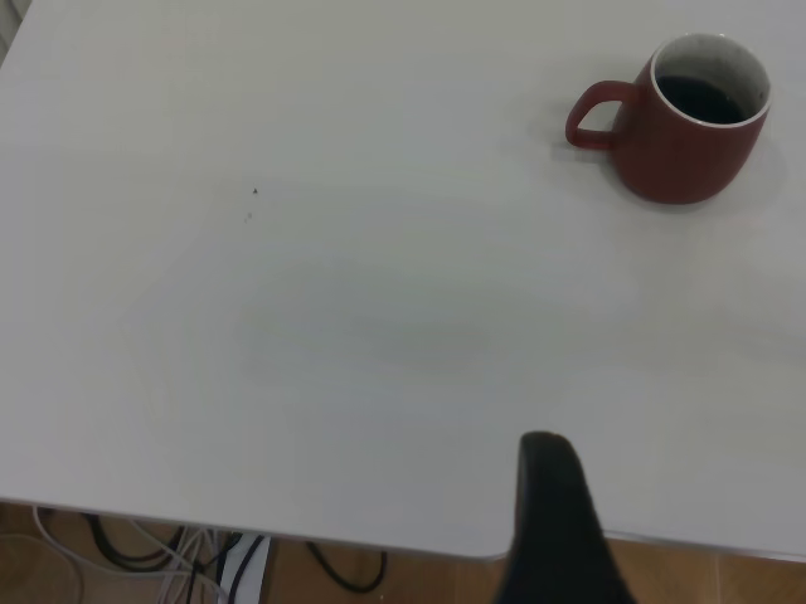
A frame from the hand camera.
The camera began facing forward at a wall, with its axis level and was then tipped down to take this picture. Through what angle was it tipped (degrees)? 64°
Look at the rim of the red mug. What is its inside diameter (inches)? 3 inches
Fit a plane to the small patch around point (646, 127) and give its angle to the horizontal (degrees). 89°
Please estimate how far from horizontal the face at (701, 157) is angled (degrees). 90°
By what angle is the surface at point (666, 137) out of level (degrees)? 89°
